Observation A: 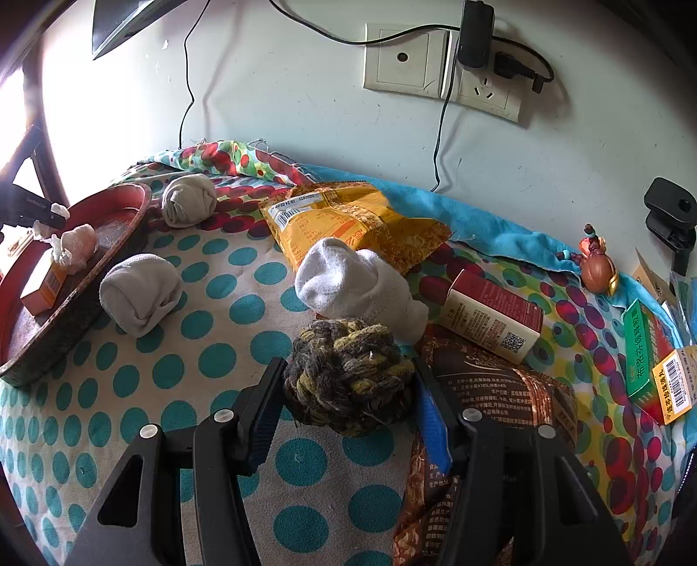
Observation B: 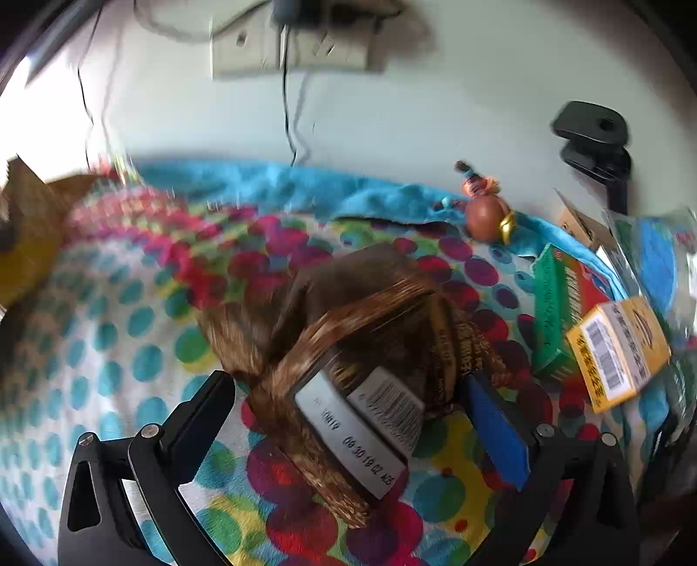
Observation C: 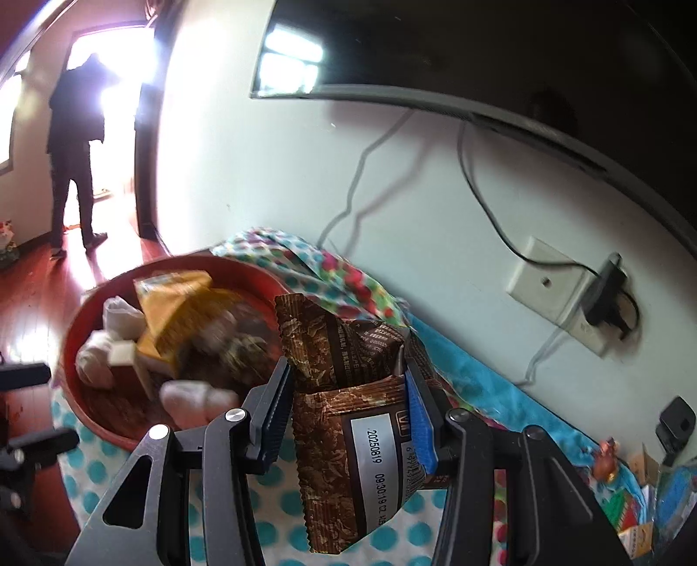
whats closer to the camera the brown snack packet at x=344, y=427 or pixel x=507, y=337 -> the brown snack packet at x=344, y=427
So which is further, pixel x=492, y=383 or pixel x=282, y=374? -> pixel x=492, y=383
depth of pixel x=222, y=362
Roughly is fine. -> 27cm
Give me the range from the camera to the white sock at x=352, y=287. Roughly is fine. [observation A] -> 12cm
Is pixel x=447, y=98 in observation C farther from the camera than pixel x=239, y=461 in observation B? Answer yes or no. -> yes
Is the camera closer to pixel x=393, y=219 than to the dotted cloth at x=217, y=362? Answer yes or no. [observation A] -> no
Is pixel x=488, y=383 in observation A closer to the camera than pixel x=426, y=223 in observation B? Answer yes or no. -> yes
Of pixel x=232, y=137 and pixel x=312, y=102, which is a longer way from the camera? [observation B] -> pixel x=232, y=137
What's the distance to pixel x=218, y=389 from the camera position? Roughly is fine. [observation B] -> 8cm
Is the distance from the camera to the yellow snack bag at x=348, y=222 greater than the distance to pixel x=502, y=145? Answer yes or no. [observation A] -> no
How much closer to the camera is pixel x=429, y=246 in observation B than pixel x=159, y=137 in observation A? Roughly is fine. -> 16cm
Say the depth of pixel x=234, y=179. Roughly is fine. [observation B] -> 19cm
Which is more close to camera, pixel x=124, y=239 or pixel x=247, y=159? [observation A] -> pixel x=124, y=239
